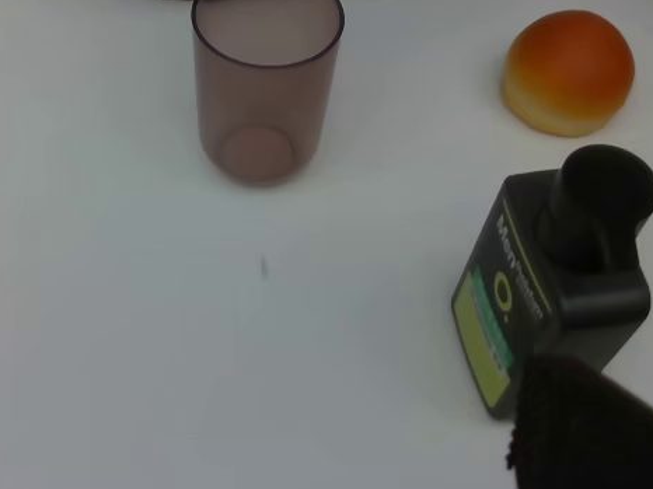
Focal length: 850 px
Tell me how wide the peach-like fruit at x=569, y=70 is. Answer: 6 cm.
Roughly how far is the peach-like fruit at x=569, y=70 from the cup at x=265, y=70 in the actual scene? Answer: 17 cm.
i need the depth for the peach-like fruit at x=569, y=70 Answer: 43 cm.
